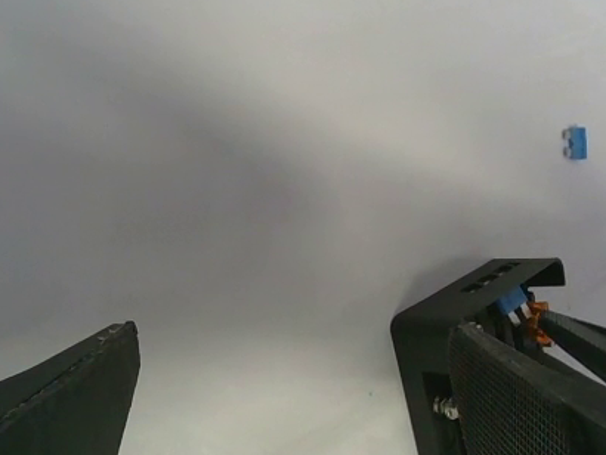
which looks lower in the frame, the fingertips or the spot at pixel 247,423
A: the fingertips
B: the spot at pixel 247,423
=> B: the spot at pixel 247,423
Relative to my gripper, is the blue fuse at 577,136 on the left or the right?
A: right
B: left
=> A: right
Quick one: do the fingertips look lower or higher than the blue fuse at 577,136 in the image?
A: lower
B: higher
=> A: lower
